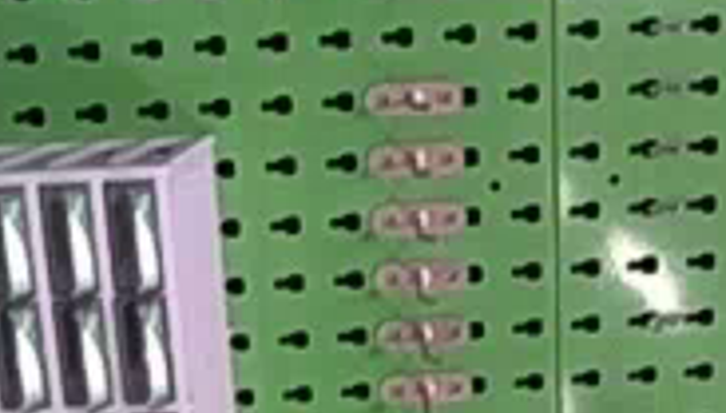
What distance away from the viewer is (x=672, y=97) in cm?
67.8

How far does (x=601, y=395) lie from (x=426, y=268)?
190mm

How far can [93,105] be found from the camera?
0.70 m

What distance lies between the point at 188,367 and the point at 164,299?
0.173 feet

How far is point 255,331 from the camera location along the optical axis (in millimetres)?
730

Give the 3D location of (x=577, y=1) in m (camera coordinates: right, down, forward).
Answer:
(0.170, -0.162, 0.663)

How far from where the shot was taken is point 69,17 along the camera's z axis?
674mm

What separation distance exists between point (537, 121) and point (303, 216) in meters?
0.20

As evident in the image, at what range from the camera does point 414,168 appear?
69.5 centimetres

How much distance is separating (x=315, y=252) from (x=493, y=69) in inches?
8.20

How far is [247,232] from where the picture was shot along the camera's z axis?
711 millimetres

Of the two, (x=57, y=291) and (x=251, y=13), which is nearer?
(x=57, y=291)

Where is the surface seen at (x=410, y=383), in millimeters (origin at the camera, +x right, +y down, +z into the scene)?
(42, 150, 736)

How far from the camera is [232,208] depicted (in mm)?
706

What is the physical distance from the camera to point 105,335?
1.872ft

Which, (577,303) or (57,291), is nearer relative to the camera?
(57,291)

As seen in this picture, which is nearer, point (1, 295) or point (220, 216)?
point (1, 295)

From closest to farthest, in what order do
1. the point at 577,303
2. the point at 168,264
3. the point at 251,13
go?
the point at 168,264
the point at 251,13
the point at 577,303

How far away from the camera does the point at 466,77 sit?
0.68m

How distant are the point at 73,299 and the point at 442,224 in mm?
291

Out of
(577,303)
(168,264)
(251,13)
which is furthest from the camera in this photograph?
(577,303)

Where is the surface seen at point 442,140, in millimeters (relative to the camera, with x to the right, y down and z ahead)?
(65, -53, 690)

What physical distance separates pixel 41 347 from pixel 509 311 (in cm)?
36.4
